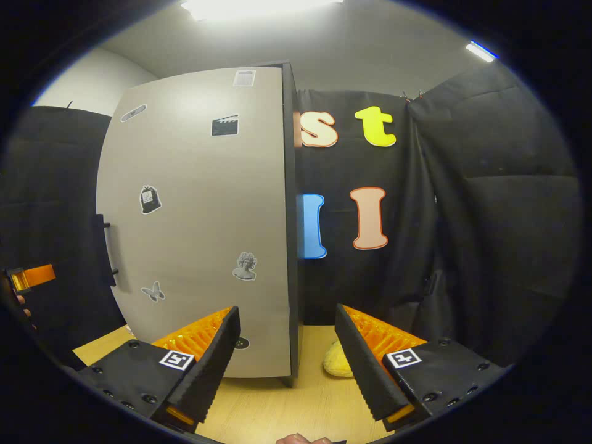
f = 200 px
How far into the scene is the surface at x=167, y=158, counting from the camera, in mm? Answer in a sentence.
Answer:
The surface at x=167, y=158 sits 282 mm from the camera.
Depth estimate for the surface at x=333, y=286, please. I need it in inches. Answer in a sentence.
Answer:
The surface at x=333, y=286 sits 34 in from the camera.
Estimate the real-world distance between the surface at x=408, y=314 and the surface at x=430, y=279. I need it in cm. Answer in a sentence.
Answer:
The surface at x=408, y=314 and the surface at x=430, y=279 are 23 cm apart.
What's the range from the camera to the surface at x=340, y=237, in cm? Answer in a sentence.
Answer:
The surface at x=340, y=237 lies at roughly 86 cm from the camera.
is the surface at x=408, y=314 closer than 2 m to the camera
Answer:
Yes.
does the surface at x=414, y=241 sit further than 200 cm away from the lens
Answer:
No.
